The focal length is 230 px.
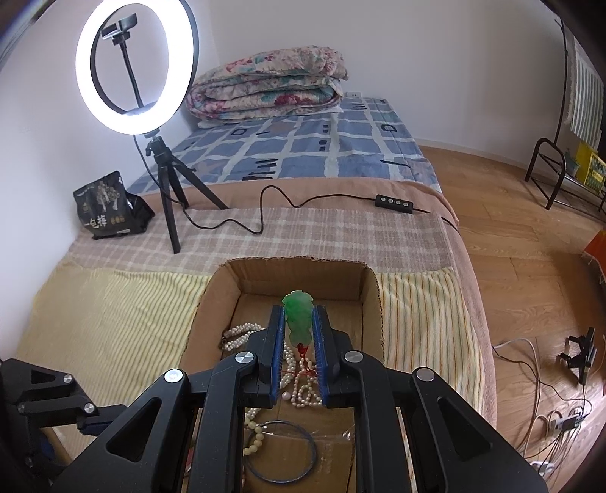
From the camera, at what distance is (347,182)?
43.8 centimetres

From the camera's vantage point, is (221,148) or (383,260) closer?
(383,260)

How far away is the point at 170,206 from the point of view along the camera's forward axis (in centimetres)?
34.9

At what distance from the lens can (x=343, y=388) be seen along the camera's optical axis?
0.219 feet

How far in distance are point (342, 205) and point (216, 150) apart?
532 millimetres

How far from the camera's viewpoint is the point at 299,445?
160 mm

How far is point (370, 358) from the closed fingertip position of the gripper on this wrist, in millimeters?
59

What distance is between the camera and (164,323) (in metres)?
0.271

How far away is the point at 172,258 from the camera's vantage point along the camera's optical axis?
0.361 metres

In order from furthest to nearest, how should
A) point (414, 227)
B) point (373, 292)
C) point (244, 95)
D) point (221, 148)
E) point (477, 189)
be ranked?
point (477, 189), point (244, 95), point (221, 148), point (414, 227), point (373, 292)

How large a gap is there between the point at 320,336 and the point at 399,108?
1.508 m

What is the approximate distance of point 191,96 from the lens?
809 millimetres

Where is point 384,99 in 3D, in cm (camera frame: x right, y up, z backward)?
(48.8, 86.9, -105.3)

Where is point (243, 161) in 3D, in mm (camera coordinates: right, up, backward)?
(-155, 256, -610)

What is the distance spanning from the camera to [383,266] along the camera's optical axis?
0.969ft

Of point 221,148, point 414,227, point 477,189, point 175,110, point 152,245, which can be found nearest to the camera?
point 175,110

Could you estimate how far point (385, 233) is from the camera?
1.095ft

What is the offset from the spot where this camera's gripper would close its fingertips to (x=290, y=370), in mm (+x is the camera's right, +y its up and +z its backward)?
(-9, -80, -80)

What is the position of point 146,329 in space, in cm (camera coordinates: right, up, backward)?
(-21.6, -10.9, -26.8)

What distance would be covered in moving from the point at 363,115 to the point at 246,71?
0.526 m

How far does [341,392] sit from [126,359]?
0.322m

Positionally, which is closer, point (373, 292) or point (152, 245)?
point (373, 292)

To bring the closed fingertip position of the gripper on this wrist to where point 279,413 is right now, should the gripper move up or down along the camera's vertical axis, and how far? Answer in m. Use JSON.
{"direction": "down", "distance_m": 0.119}

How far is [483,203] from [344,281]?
3.450 ft

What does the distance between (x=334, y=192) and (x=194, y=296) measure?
11.72 inches

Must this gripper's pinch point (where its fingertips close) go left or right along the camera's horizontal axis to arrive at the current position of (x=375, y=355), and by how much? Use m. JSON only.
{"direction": "right", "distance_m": 0.064}
